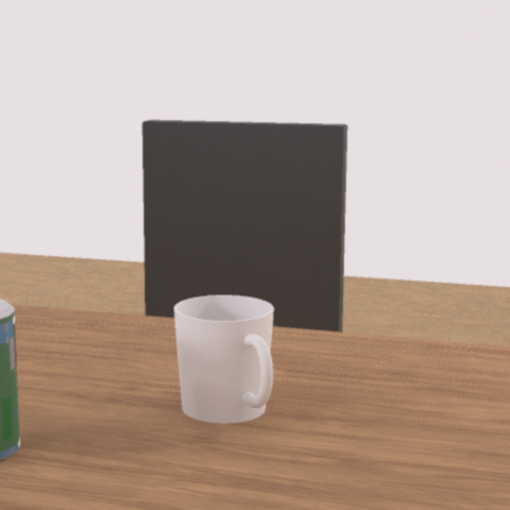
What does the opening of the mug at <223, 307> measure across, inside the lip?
about 83 mm
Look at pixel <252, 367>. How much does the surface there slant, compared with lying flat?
about 86°
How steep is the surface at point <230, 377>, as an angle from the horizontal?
about 86°
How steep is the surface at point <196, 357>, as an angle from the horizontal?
about 86°
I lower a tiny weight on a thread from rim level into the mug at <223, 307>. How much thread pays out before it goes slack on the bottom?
about 85 mm
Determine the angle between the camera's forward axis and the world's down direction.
about 78°
